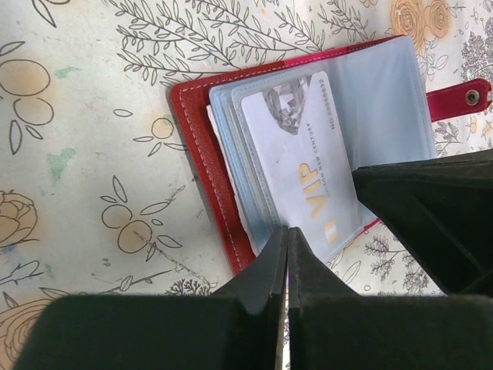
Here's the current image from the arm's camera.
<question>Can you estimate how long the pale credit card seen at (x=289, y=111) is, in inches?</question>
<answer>3.4 inches.</answer>
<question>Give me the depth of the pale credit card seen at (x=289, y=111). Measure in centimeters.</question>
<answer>14.7 centimeters.</answer>
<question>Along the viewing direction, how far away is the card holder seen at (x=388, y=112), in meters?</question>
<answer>0.193 meters.</answer>
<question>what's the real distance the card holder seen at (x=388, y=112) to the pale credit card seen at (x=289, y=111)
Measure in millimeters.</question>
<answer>74 millimeters.</answer>
